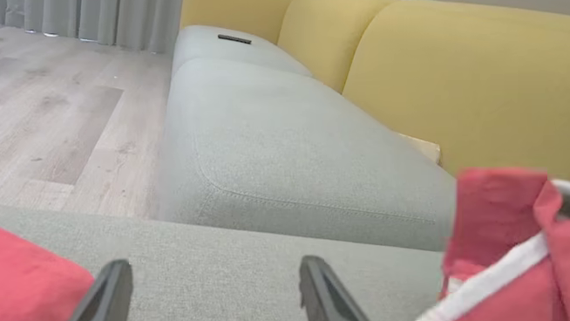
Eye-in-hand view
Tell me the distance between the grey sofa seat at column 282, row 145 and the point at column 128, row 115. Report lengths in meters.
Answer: 1.31 meters
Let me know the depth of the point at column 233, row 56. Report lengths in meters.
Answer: 1.60 meters from the camera.
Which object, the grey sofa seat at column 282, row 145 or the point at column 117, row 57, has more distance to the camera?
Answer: Looks like the point at column 117, row 57.
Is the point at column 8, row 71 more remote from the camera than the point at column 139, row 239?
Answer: yes
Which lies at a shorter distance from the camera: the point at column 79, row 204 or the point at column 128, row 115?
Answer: The point at column 79, row 204 is the nearer one.
